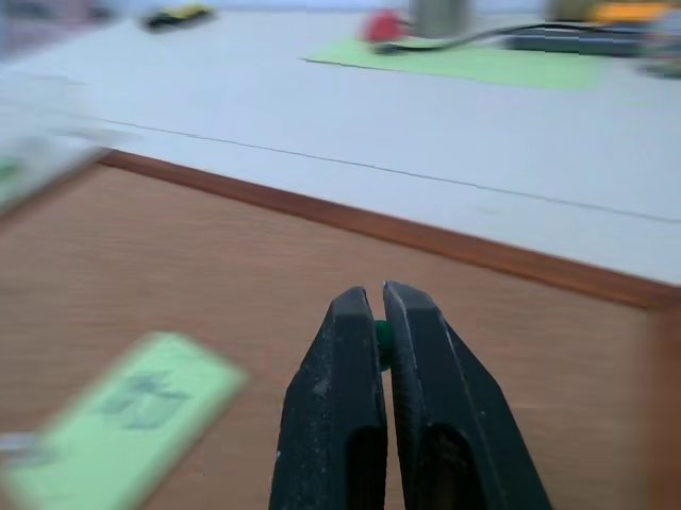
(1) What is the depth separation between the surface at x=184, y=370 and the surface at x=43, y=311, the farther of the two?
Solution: 3.3 centimeters.
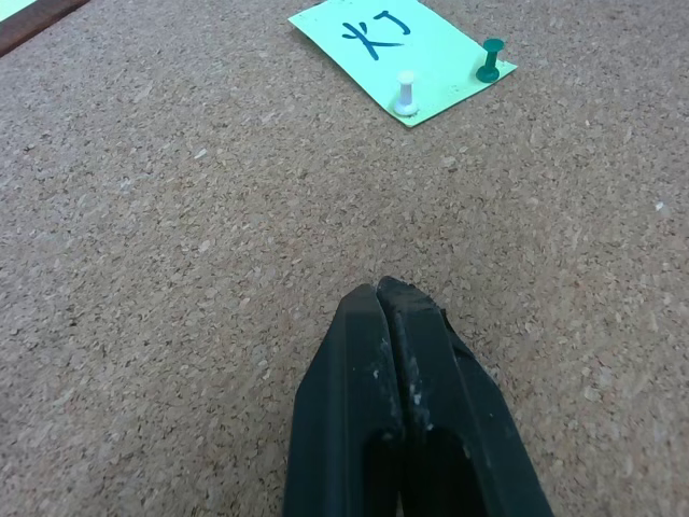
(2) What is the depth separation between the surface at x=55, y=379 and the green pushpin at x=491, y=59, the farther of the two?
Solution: 4.3 centimeters.
